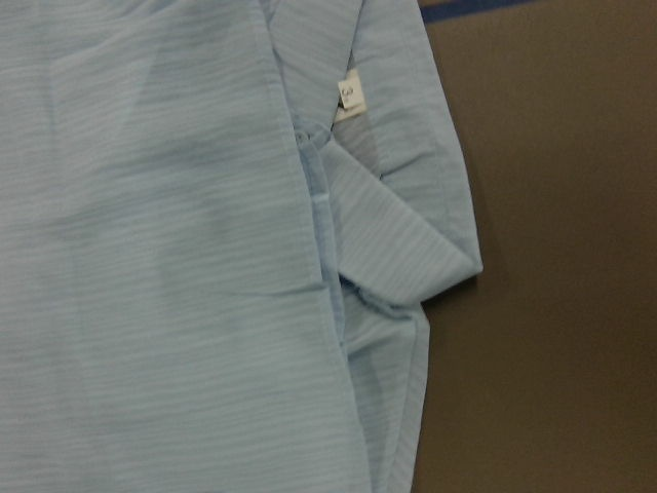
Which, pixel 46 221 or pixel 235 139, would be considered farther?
pixel 46 221

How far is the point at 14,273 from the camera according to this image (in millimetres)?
291

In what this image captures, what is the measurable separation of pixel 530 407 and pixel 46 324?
275mm

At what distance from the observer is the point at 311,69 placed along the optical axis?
26.2 cm

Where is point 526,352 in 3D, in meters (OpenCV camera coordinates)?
(0.098, 0.054, 0.237)

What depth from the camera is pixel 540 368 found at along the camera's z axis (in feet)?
0.773

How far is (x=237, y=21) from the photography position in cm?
27.2

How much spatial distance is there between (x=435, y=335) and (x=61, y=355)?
0.715 feet

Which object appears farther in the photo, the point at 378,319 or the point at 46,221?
the point at 46,221

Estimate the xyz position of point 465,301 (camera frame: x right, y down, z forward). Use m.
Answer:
(0.070, 0.029, 0.244)

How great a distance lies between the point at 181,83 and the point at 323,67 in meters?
0.085

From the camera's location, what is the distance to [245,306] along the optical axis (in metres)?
0.266

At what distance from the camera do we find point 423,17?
0.832 ft

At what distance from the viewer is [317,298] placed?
258mm

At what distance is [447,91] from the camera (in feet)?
0.818

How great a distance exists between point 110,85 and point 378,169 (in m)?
0.169

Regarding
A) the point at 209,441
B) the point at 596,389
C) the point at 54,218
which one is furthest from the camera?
the point at 54,218

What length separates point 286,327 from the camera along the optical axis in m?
0.260

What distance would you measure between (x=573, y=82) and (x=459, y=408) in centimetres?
17.4

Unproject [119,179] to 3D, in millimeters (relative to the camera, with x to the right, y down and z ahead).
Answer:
(-124, -39, 279)

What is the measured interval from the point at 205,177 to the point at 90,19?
12.9 centimetres

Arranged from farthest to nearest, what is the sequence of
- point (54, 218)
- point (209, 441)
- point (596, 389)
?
1. point (54, 218)
2. point (209, 441)
3. point (596, 389)
